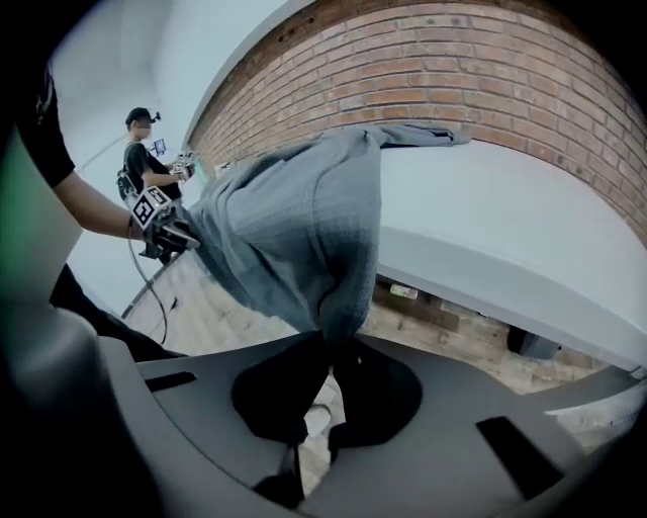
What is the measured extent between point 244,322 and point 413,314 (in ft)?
3.492

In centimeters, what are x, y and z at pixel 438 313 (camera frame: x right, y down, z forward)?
(55.4, 28.5, 67.9)

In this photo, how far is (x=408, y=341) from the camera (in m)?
0.638

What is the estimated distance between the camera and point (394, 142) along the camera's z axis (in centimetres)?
18.7

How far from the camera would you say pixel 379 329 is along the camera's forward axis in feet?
2.331

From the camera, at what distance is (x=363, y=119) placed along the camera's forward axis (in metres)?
0.501

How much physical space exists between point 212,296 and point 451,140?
5.586 feet

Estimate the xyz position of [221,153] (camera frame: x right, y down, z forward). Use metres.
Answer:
(-1.122, -1.073, 1.172)

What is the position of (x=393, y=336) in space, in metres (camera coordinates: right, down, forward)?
(0.302, 0.382, 0.672)

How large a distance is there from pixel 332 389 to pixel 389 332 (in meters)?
0.389

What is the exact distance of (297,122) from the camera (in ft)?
2.112

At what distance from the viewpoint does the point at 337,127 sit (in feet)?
1.903

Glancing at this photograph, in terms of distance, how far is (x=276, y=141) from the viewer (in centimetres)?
79.0

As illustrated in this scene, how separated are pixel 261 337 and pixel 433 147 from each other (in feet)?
3.623

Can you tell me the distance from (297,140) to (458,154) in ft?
2.810

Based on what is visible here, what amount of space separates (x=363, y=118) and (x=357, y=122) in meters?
0.033

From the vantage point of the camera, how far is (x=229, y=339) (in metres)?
0.860

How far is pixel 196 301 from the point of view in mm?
1172
